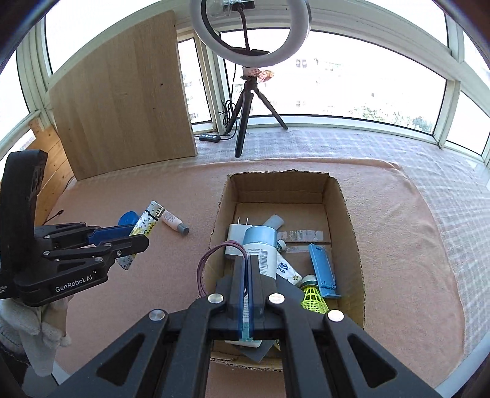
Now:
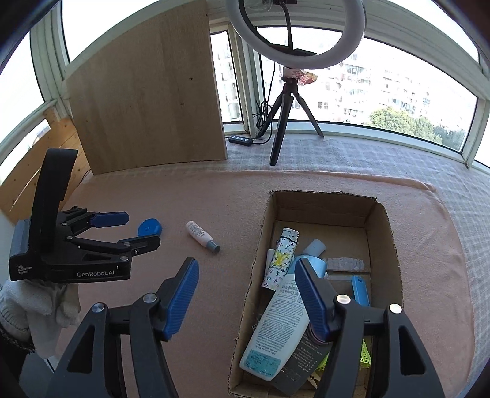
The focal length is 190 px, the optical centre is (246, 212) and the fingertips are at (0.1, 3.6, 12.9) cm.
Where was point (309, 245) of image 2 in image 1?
[267, 221]
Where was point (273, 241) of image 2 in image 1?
[235, 220]
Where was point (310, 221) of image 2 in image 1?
[269, 201]
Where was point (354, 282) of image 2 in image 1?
[311, 250]
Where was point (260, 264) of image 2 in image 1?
[220, 237]
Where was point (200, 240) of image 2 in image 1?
[171, 224]
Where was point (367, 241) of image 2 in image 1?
[326, 215]
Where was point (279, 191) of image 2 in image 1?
[236, 174]
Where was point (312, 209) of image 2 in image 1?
[269, 189]
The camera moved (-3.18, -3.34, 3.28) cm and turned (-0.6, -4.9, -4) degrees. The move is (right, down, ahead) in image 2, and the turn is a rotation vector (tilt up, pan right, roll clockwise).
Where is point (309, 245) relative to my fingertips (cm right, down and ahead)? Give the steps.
Match in image 1: (267, 221)
Lens distortion: too large to triangulate
Depth by eye ≈ 25.1 cm
Right of the camera ≈ 8.8 cm
Down from the camera ≈ 4.7 cm
Offset = (right, down, depth) - fingertips = (8.8, 4.7, 25.1) - (0.1, 3.6, 12.9) = (8.7, 1.1, 12.2) cm
Between the fingers? no
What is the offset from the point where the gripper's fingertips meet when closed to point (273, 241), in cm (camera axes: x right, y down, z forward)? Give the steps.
Match in image 1: (235, 220)
Lens distortion: small
With the camera's turn undone = (235, 220) rotated by (0.6, 4.9, 4) degrees = (251, 218)
Parallax in y = 218 - 241 = -23 px
Pixels from centre = 218 - 212 = 6 px
Depth = (focal length * move down - pixels from centre * move ahead) / parallax = (190 * (-3.34) - 6 * 3.28) / (-23) = (-634.6 - 19.68) / (-23) = -654.28 / (-23) = 28.4 cm
Right of the camera ≈ 4.2 cm
Down from the camera ≈ 4.4 cm
Offset = (right, down, depth) - fingertips = (4.2, 4.4, 28.4) - (0.1, 3.6, 12.9) = (4.1, 0.8, 15.5) cm
Between the fingers? no
